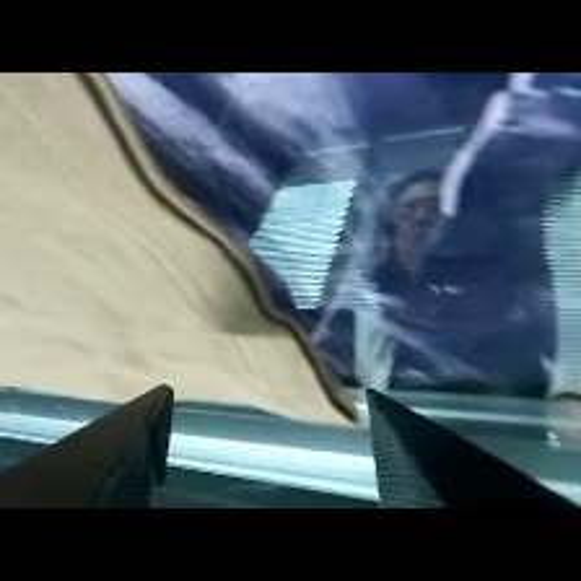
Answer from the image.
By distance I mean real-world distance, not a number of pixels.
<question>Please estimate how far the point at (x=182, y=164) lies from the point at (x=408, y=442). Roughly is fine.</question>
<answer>Roughly 9 cm</answer>
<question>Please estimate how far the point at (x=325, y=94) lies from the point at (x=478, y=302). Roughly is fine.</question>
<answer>Roughly 7 cm</answer>
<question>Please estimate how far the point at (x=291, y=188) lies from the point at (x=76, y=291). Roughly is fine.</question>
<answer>Roughly 8 cm</answer>
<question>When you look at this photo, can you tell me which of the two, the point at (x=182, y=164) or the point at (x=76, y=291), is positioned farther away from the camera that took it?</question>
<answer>The point at (x=76, y=291)</answer>
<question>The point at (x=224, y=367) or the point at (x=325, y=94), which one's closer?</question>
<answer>The point at (x=325, y=94)</answer>
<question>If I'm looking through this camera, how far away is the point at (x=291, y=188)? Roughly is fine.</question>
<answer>Roughly 14 cm</answer>
